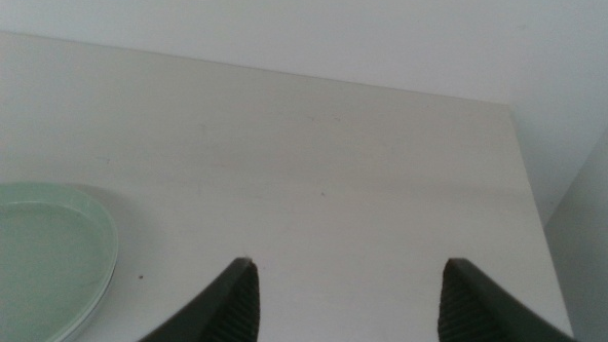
Input: Is the green bowl near (x=42, y=253) less than 0.6 metres from the gripper's fingertips? Answer yes or no.
Output: Yes.
